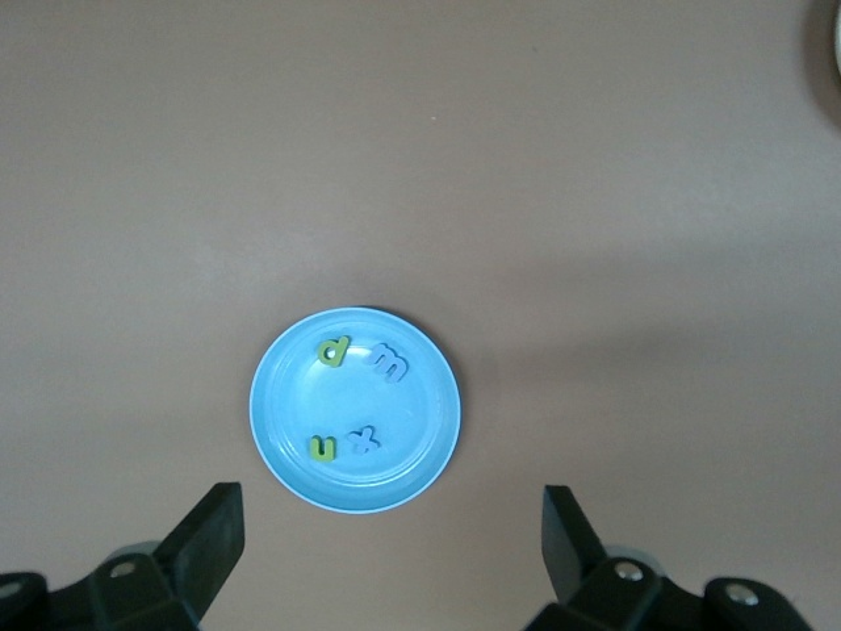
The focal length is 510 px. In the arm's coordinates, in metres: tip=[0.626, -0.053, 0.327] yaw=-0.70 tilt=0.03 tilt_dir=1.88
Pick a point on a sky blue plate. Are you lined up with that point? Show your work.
Sky blue plate: at (358, 406)
Going straight down, the gripper lands at: (424, 362)
Offset right in the picture ≈ -0.066 m
Offset up in the picture ≈ -0.044 m
Picture right, in the arm's axes = (cos(yaw), sin(yaw)) = (cos(-0.70), sin(-0.70)) = (0.765, -0.644)
Picture up, in the arm's axes = (-sin(yaw), cos(yaw)) = (0.644, 0.765)
Move = offset right × picture right + offset up × picture up = -0.066 × (0.765, -0.644) + (-0.044) × (0.644, 0.765) = (-0.079, 0.009) m
Target = tip + move = (0.626, -0.053) + (-0.079, 0.009) = (0.547, -0.044) m
Length of the move = √((-0.079)² + 0.009²) = 0.080 m
Lined up (within 0.02 m)? 0.080 ≥ 0.02, so no
